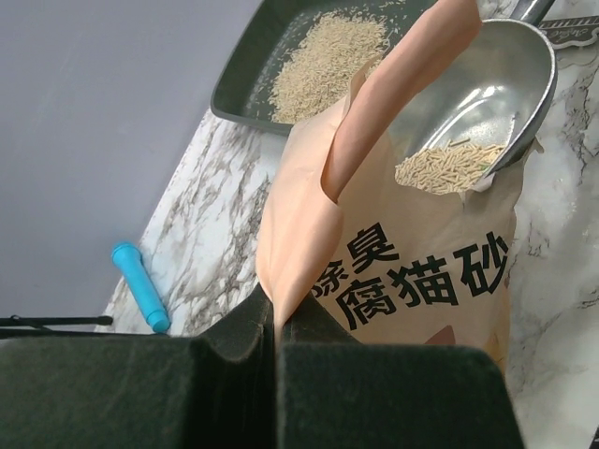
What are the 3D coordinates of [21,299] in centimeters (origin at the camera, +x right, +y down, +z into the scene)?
(-48.7, 12.3, 63.0)

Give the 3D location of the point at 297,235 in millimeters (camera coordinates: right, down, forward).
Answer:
(-1, 2, 102)

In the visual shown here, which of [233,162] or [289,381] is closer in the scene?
[289,381]

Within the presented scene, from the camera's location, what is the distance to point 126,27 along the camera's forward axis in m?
0.616

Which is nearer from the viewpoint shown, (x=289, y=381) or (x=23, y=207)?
(x=289, y=381)

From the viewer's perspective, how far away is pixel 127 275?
0.616 m

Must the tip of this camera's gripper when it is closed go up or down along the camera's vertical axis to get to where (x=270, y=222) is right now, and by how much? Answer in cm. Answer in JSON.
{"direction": "up", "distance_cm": 2.1}

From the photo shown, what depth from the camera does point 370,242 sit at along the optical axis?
0.149 metres

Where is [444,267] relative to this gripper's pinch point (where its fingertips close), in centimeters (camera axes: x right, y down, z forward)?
(6.9, -0.2, 1.2)

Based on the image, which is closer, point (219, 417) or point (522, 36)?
point (219, 417)

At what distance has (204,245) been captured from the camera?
0.564m

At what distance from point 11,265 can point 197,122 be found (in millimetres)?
412

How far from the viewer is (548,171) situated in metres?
0.286

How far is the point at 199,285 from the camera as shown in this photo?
0.534 m

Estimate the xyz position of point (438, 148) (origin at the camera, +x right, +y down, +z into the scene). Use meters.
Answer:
(0.082, -0.048, 0.219)

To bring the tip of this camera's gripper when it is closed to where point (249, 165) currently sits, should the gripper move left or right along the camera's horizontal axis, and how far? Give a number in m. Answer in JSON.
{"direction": "left", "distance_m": 0.074}

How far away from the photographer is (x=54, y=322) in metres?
0.580

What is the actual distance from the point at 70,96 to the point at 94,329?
418 millimetres

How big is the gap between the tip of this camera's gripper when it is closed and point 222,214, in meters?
0.433

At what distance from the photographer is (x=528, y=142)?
181 mm

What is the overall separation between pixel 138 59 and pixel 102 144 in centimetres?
16.4

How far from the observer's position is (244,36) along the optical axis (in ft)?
1.969

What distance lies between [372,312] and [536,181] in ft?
0.725

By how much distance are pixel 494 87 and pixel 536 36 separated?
38 millimetres

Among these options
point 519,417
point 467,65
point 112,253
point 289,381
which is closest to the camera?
point 289,381

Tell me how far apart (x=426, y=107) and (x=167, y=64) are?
1.987ft

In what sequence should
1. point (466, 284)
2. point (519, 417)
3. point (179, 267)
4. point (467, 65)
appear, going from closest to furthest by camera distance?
point (466, 284) < point (467, 65) < point (519, 417) < point (179, 267)
